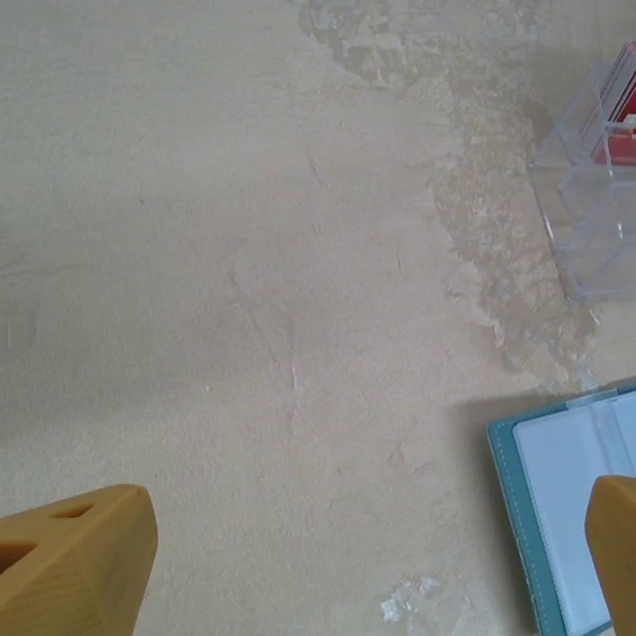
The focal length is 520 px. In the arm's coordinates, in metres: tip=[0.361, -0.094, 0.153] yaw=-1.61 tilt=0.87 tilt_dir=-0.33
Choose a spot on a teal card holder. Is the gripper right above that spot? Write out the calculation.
Teal card holder: pixel (562, 492)
Spot straight below the gripper: (259, 509)
Gap right in the image ≈ 0.144 m
Gap up in the image ≈ 0.008 m
Image right, in the arm's axes = (cos(yaw), sin(yaw)) = (cos(-1.61), sin(-1.61)) = (-0.039, -0.999)
Image up, in the arm's axes = (-sin(yaw), cos(yaw)) = (0.999, -0.039)
Move = gap right * image right + gap up * image up = 0.144 * (-0.039, -0.999) + 0.008 * (0.999, -0.039) = (0.002, -0.144) m
New position = tip + move = (0.361, -0.094) + (0.002, -0.144) = (0.363, -0.238) m
Length of the move = sqrt(0.002^2 + (-0.144)^2) = 0.144 m
Lined up (within 0.02 m)? 0.144 >= 0.02, so no
